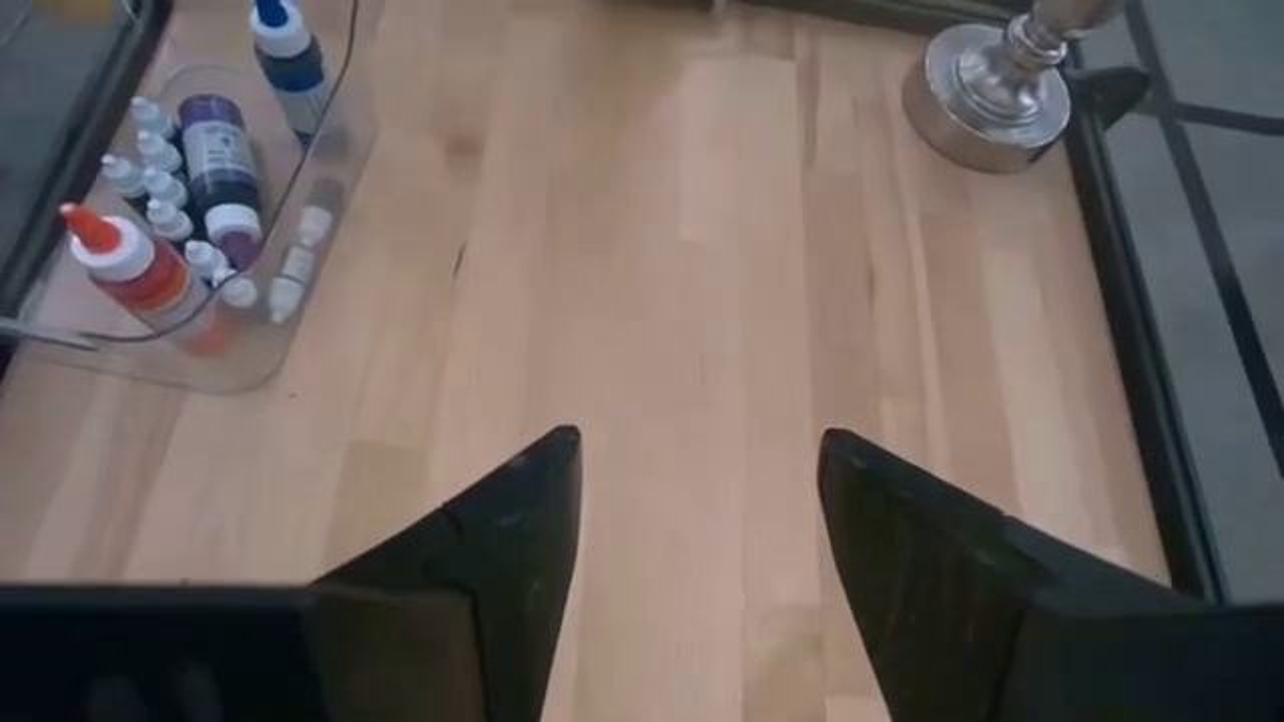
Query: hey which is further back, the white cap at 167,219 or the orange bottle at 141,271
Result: I think the white cap.
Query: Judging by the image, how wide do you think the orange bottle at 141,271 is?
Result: The orange bottle at 141,271: about 4 cm.
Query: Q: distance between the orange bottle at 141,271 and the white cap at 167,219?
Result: 8 cm
